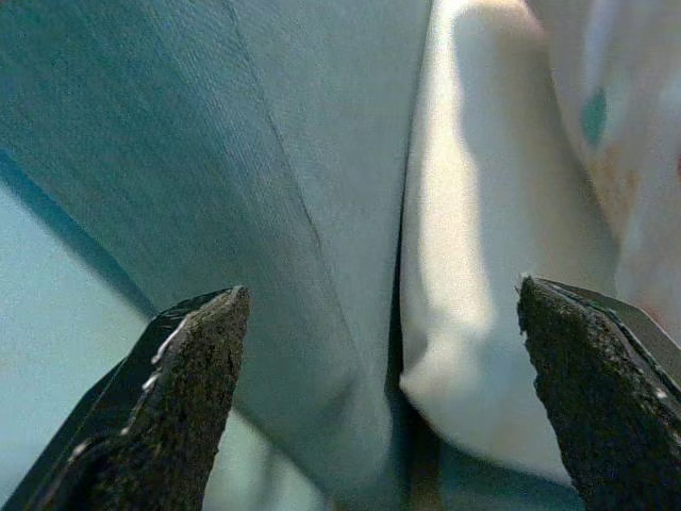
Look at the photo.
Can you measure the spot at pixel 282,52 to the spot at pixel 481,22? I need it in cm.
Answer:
31.6 cm.
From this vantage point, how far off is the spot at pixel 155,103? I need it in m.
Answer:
0.114 m.
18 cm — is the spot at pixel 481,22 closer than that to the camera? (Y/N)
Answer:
N.
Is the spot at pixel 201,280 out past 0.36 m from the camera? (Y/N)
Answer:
N.
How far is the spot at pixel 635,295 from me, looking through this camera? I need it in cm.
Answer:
17.2 cm.
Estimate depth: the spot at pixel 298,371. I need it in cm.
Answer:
19.9 cm.
